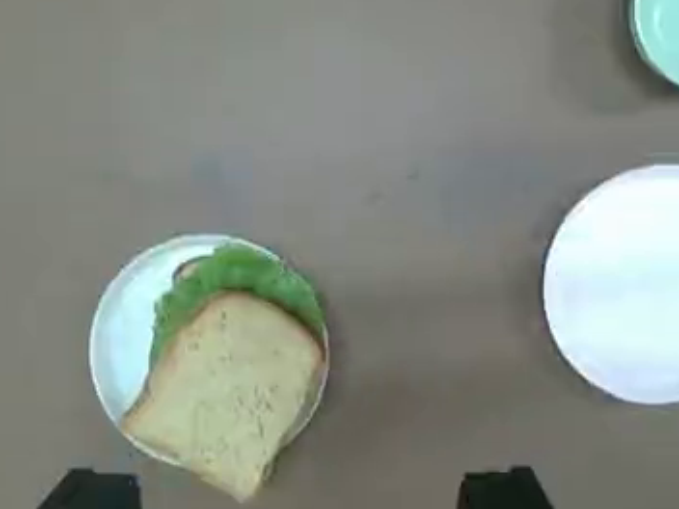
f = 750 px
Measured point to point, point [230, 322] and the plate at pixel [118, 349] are 12.3 centimeters apart.
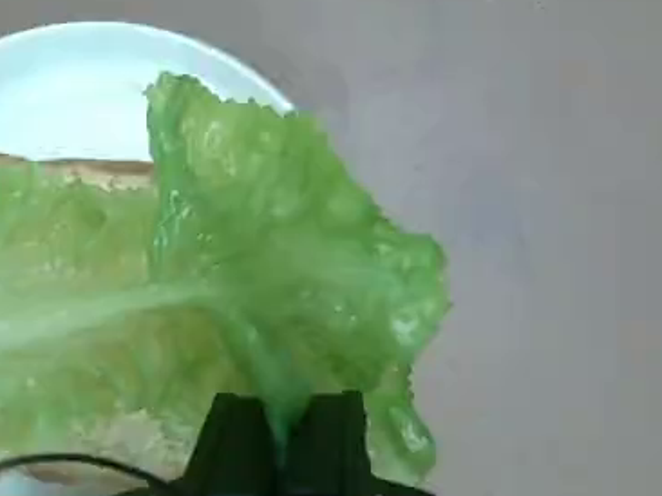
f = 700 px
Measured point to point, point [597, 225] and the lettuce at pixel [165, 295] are 18.2 centimeters apart.
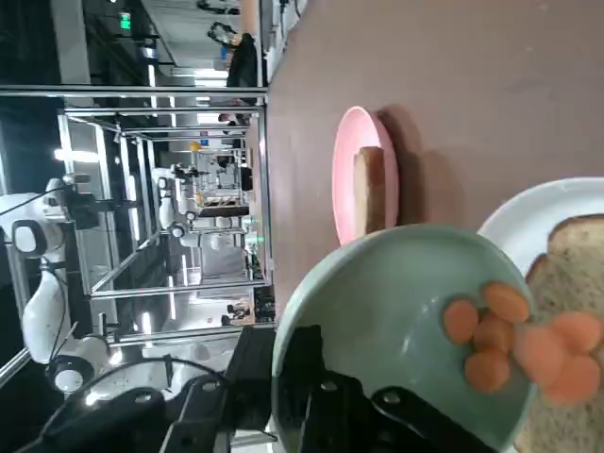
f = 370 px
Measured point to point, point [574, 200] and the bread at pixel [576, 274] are 3.5 centimeters apart.
